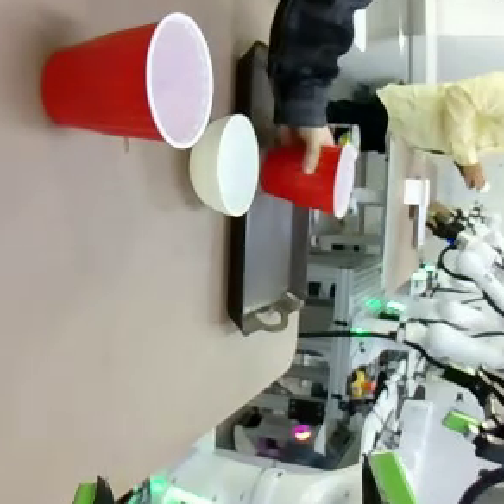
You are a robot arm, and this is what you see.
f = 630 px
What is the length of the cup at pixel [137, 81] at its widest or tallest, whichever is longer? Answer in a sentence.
In real life, the cup at pixel [137, 81] is about 0.125 metres long.

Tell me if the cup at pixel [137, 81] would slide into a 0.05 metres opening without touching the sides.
no

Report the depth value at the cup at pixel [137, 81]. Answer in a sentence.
The z-distance from the camera to the cup at pixel [137, 81] is 0.400 metres.

